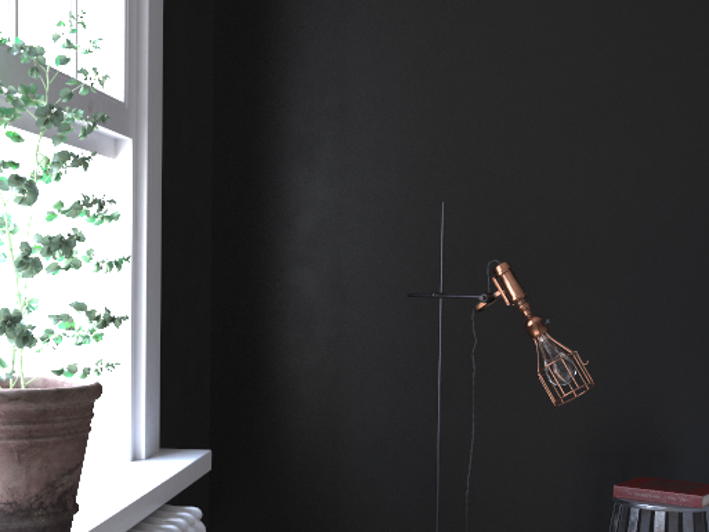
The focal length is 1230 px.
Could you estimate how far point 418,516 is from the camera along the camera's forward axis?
5.28 m

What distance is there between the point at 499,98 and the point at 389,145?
510mm

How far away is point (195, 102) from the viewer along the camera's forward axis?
506 centimetres

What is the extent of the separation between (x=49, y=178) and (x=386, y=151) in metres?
2.71

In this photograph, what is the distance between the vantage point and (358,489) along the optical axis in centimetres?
531

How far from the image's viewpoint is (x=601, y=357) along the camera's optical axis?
522 cm

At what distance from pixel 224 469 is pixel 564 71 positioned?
2.26 meters

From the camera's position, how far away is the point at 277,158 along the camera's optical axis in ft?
17.6

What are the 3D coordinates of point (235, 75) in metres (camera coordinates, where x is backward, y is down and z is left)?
(-5.38, -0.83, 0.52)

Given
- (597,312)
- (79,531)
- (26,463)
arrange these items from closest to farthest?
1. (26,463)
2. (79,531)
3. (597,312)

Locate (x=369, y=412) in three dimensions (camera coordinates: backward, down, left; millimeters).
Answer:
(-5309, 638, -66)

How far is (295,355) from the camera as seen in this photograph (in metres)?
5.34

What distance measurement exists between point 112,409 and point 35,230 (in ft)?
2.05

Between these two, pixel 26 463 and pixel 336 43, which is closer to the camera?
pixel 26 463

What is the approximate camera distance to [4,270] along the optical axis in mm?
3881

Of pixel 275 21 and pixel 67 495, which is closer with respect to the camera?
pixel 67 495

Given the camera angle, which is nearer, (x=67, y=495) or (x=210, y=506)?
(x=67, y=495)

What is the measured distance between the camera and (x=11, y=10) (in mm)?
2850

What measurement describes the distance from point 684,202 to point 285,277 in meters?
1.73

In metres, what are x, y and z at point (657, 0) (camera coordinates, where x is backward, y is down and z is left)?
(-5.21, -1.11, -1.27)

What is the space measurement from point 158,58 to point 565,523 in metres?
2.67

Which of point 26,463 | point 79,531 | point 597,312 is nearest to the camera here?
point 26,463

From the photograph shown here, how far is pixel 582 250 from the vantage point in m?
5.23
